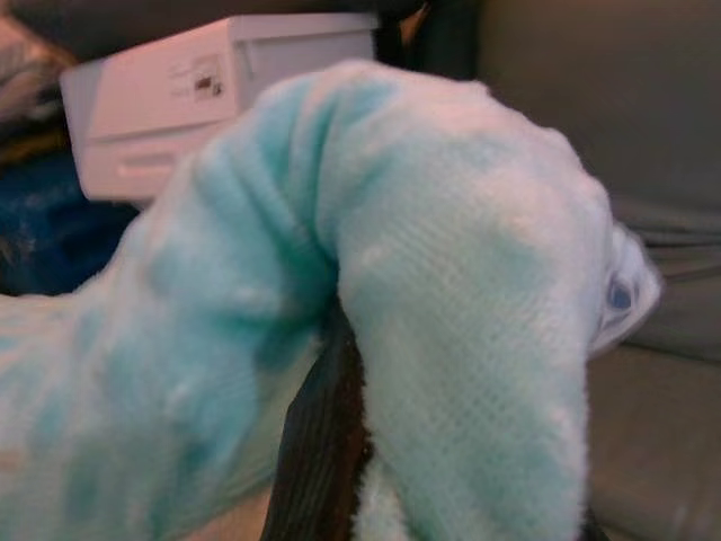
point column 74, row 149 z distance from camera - 75.4 cm
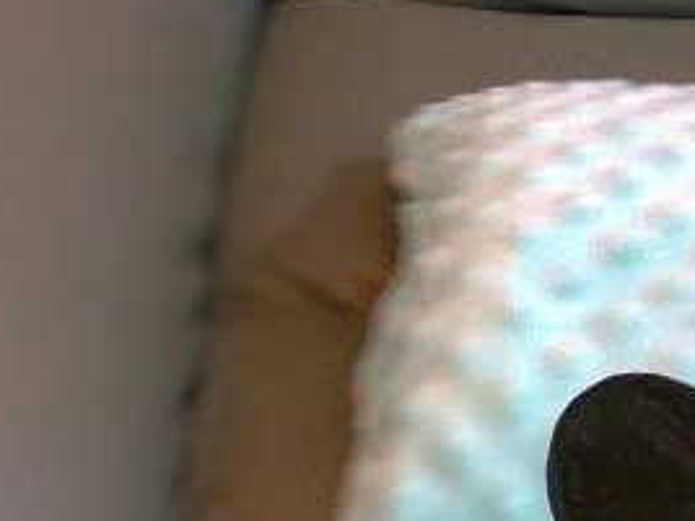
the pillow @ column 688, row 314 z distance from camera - 31.9 cm
